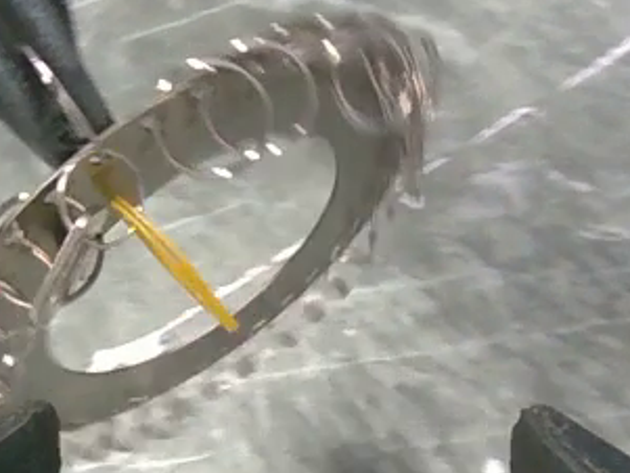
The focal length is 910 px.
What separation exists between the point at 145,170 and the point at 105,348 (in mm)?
219

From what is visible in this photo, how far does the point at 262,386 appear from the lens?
35.1cm

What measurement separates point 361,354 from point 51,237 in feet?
0.662

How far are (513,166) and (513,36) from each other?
0.062m

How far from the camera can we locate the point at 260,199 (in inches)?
15.18

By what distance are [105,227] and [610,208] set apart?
24.0cm

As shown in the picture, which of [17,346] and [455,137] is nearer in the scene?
[17,346]

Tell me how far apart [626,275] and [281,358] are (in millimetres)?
135

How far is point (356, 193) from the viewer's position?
0.623ft

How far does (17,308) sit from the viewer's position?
0.163 meters

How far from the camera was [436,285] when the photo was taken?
353mm

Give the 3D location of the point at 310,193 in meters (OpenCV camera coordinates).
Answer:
(-0.002, -0.017, 0.382)

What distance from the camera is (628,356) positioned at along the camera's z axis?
0.326 meters

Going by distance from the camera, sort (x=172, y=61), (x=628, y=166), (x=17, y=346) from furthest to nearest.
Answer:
(x=172, y=61)
(x=628, y=166)
(x=17, y=346)

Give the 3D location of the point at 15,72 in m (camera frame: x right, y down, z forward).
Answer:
(-0.054, -0.029, 0.165)

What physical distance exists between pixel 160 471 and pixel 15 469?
0.750ft

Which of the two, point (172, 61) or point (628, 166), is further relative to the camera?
point (172, 61)

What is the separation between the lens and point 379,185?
190 millimetres

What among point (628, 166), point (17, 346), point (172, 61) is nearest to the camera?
point (17, 346)

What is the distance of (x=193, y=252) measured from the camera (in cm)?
38.2

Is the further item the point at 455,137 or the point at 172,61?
the point at 172,61

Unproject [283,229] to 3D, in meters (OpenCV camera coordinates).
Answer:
(-0.013, -0.002, 0.378)

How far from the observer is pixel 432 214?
0.366 meters
